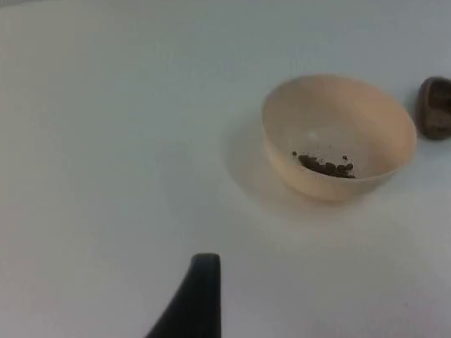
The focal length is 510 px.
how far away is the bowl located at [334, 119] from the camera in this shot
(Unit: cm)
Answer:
55.2
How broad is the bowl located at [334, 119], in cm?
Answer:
14.5
